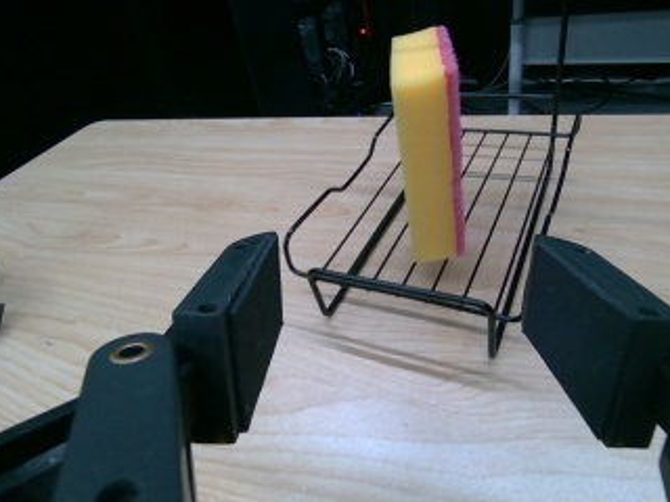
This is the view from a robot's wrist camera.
Depth estimate for the spot at pixel [430, 266], please. Roughly is fine. about 31 centimetres
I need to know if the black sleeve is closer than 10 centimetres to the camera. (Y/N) I don't see the black sleeve anywhere in the frame.
the depth at the yellow sponge? Roughly is fine. about 21 centimetres
